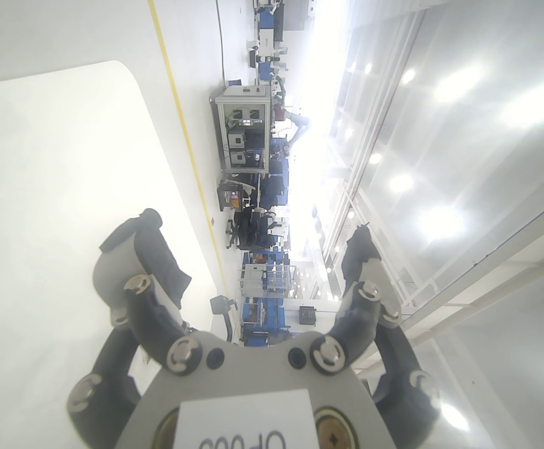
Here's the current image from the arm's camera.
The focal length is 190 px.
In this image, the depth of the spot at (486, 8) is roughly 3.8 metres.
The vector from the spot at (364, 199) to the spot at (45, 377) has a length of 8.1 metres.
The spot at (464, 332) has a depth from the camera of 4.8 metres.
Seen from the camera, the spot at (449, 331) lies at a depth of 5.1 metres.
